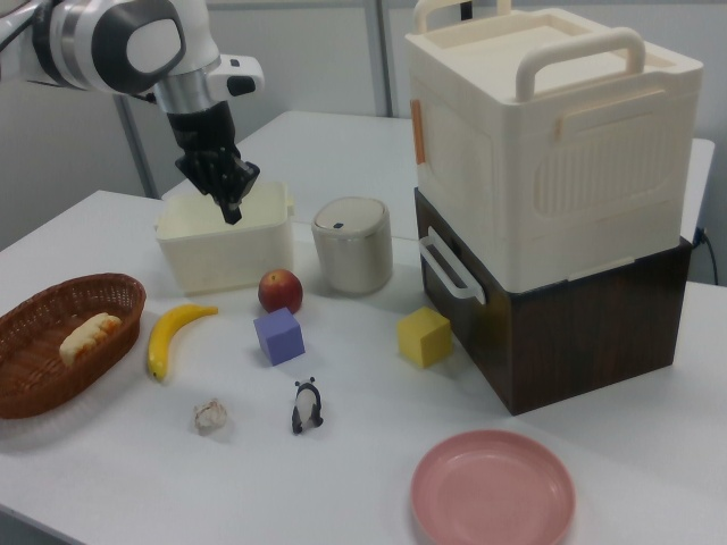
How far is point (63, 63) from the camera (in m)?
0.70
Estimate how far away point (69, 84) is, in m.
0.73
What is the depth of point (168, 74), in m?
0.78
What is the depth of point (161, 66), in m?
0.71
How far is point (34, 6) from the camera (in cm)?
71.8
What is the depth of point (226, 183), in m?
0.90
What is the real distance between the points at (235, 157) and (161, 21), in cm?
20.5
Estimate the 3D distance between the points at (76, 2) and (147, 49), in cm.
8.5
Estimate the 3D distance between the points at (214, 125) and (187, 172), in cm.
11.3
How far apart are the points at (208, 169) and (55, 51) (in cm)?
24.2
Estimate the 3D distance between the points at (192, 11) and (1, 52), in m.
0.20
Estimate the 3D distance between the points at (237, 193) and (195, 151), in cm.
7.8
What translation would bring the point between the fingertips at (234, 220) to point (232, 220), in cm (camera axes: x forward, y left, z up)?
-1.4, 0.0, -0.1
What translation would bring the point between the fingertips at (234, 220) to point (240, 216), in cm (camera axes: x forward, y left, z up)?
-1.3, -1.0, 0.5
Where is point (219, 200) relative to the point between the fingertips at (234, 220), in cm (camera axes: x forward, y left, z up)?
-2.3, 1.6, 2.6
